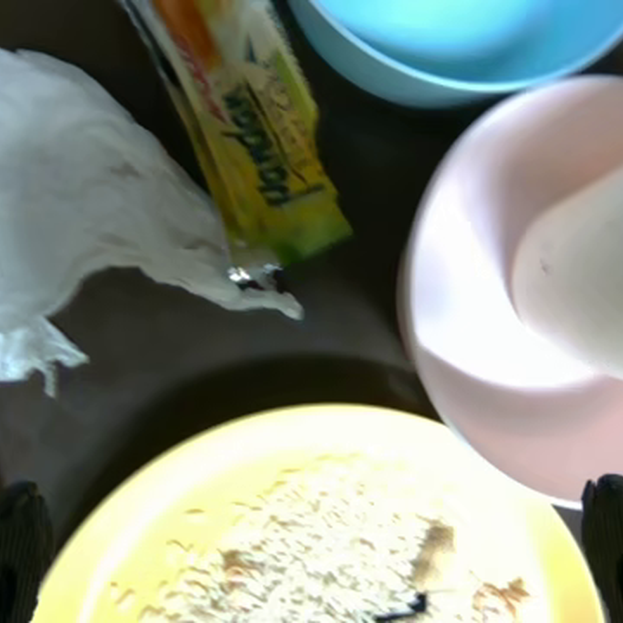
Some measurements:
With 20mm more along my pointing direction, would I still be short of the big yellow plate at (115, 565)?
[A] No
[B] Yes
[B] Yes
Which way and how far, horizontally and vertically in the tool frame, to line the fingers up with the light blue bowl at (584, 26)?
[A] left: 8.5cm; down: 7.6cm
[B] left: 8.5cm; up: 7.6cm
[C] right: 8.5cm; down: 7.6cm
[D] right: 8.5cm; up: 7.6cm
[D] right: 8.5cm; up: 7.6cm
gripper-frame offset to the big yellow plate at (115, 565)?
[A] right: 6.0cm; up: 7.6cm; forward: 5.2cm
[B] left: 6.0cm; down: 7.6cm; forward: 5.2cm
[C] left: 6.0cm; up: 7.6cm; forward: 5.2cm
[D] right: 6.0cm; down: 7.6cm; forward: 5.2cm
[B] left: 6.0cm; down: 7.6cm; forward: 5.2cm
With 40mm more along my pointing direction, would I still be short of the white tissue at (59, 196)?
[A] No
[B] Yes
[B] Yes
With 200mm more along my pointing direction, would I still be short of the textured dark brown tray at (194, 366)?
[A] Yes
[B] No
[B] No
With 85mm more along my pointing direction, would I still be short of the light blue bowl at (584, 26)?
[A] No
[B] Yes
[B] Yes
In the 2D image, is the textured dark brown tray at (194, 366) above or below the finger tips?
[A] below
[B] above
[B] above
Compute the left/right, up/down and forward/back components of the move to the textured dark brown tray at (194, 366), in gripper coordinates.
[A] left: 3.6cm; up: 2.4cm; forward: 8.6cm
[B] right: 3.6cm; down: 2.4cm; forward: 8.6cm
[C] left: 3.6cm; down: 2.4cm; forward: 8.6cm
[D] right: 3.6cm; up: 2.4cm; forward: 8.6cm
[C] left: 3.6cm; down: 2.4cm; forward: 8.6cm
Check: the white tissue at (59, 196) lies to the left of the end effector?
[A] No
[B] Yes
[B] Yes
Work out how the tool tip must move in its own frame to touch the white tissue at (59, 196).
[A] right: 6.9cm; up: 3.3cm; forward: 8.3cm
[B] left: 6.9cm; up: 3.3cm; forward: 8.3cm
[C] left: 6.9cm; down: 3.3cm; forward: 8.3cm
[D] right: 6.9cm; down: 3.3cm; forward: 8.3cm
[B] left: 6.9cm; up: 3.3cm; forward: 8.3cm
